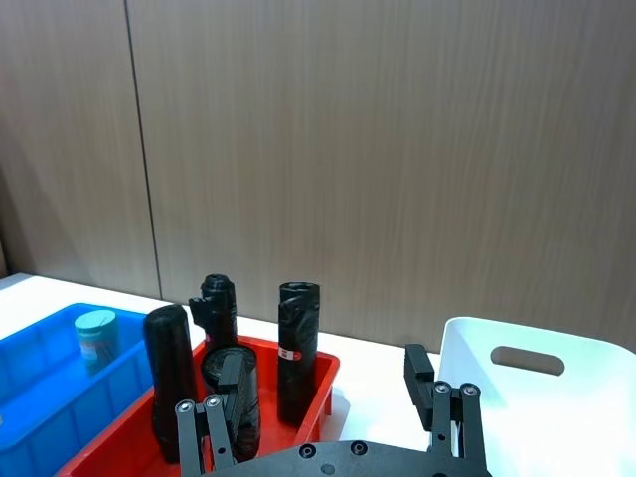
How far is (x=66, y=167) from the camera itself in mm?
724

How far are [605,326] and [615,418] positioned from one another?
13.3 cm

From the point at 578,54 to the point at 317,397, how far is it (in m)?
0.469

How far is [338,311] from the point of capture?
0.639 m

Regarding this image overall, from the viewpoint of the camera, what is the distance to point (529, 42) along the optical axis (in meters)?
0.440

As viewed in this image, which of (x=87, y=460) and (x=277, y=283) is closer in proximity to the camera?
(x=87, y=460)

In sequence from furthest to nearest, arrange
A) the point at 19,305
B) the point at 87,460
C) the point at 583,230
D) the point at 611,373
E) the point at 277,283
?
the point at 19,305, the point at 277,283, the point at 583,230, the point at 611,373, the point at 87,460

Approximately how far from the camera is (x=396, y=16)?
1.573ft

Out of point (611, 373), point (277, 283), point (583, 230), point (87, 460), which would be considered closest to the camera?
point (87, 460)

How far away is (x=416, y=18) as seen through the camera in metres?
0.472

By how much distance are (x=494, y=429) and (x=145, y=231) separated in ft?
2.059

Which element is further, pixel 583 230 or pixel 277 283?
pixel 277 283

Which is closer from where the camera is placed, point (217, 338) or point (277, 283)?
point (217, 338)

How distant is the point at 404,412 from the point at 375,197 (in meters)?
0.287

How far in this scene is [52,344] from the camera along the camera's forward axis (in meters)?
0.543

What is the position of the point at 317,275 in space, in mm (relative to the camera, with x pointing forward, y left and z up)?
(630, -2, -59)

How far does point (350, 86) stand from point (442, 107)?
0.408 feet

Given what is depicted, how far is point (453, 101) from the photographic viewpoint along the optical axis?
487 mm

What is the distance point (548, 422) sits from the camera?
0.456m

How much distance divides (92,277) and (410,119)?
686mm

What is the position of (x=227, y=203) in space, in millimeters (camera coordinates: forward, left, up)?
(643, 146, 59)

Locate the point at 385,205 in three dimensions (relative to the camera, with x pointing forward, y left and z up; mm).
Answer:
(559, -98, 48)

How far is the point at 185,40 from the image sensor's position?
22.91 inches
